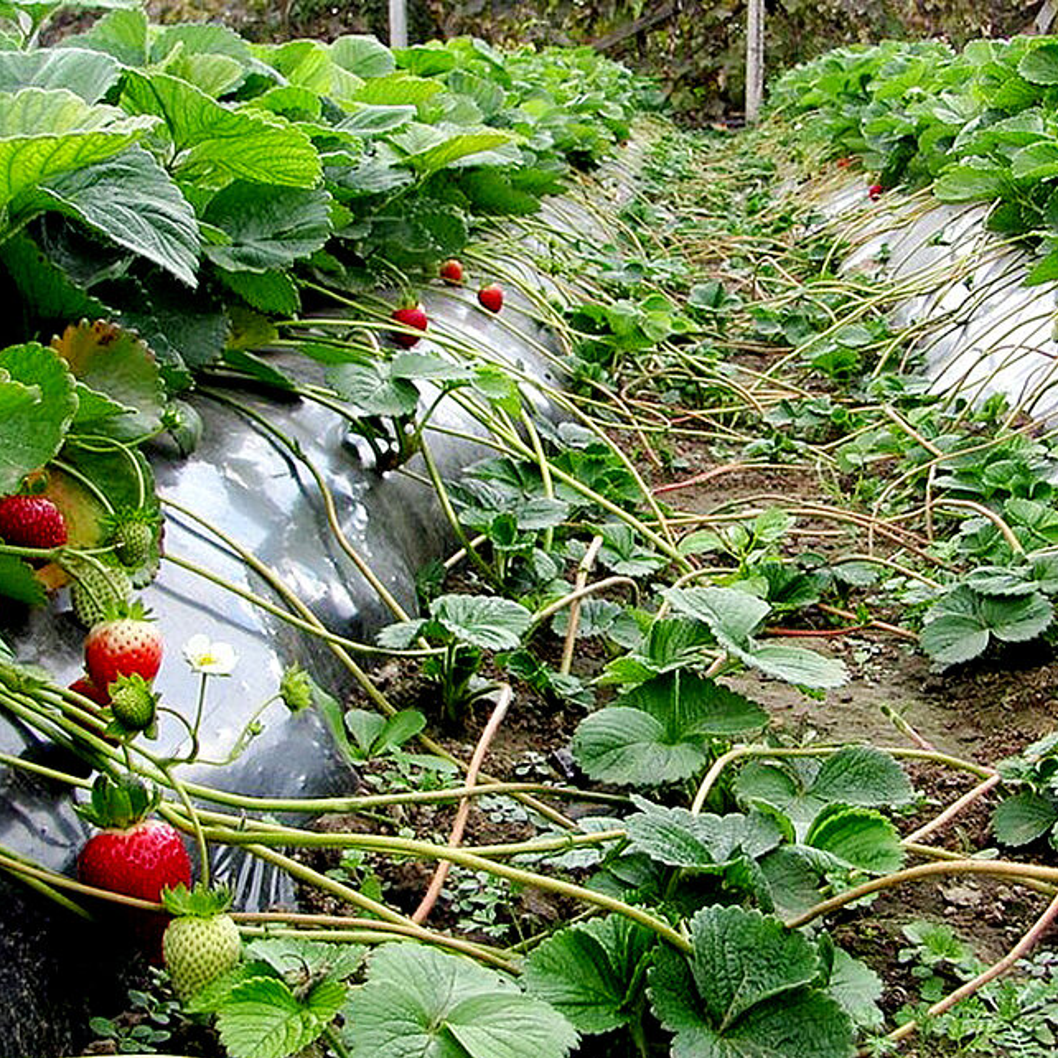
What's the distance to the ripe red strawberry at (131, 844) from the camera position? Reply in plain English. That's 31.5in.
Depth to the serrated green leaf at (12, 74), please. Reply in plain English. Estimated at 37.4in.
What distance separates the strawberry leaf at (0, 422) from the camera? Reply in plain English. 31.8in or so.
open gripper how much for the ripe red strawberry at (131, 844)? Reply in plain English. Probably around 1.4in.
